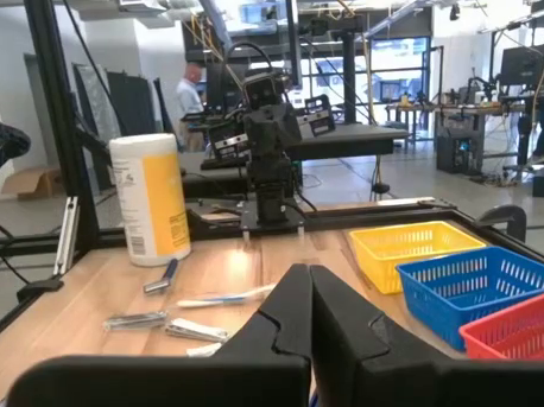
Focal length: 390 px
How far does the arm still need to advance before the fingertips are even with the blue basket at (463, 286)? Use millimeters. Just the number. 331
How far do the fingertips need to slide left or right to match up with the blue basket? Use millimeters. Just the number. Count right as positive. +226
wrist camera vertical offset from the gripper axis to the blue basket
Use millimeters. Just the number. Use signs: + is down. +203
